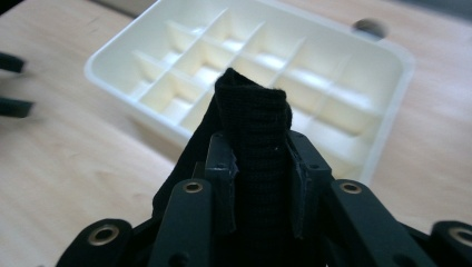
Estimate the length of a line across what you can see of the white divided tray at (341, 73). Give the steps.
Actual size ≈ 30.7 cm
Opposite edges: (102, 48), (396, 107)
Size in pixels = √((396 - 102)² + (107 - 48)²) = 300 px
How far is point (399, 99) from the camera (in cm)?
22.2
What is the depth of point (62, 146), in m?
0.296
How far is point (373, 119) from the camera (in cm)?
25.0
